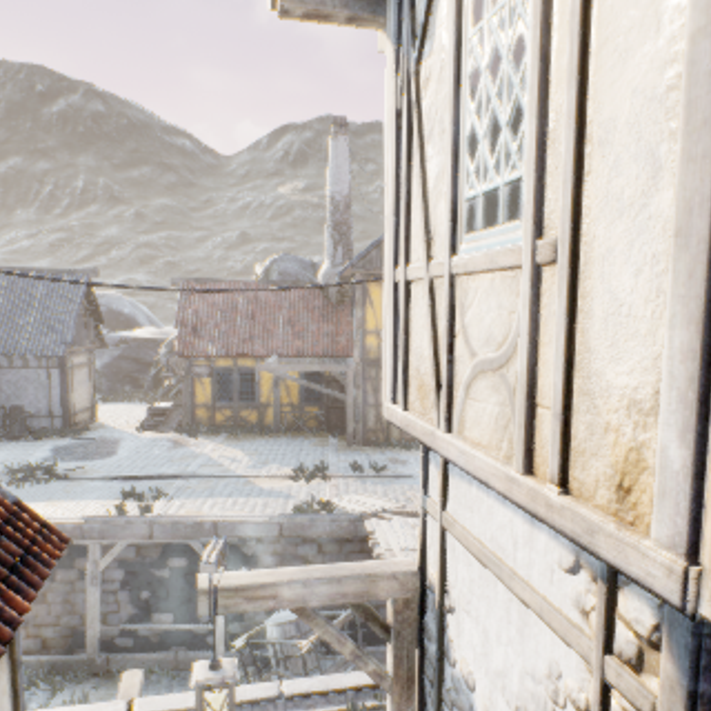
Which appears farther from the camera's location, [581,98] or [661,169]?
[581,98]

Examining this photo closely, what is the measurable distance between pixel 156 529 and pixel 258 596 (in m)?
12.1

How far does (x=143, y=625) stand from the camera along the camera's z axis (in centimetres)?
1583

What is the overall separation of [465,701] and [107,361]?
37.6 metres

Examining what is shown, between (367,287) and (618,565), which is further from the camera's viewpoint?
(367,287)

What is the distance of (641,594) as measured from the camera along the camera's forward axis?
241 cm

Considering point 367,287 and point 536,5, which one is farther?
point 367,287

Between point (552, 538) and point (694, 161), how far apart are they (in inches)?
71.7

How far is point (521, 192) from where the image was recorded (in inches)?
118

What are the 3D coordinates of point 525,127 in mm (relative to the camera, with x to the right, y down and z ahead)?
(706, -920, 2956)

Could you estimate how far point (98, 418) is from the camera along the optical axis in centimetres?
3066

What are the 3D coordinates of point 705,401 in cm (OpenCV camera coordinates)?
(92, 12, 180)

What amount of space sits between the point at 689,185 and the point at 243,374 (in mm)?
26120

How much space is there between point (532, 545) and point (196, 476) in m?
17.8

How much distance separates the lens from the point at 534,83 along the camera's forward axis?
2.79 metres

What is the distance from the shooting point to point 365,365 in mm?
24434

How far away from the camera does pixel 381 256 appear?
23.9 metres

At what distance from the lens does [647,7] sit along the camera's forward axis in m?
2.13

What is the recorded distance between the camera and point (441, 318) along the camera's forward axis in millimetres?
4032

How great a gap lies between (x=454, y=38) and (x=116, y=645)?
51.4ft

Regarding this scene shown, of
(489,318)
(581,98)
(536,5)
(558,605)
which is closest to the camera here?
(581,98)

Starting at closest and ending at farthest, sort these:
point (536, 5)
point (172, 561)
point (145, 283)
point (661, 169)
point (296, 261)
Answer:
point (661, 169)
point (536, 5)
point (172, 561)
point (296, 261)
point (145, 283)

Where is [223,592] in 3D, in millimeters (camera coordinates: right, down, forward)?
(-850, 1557, 4590)
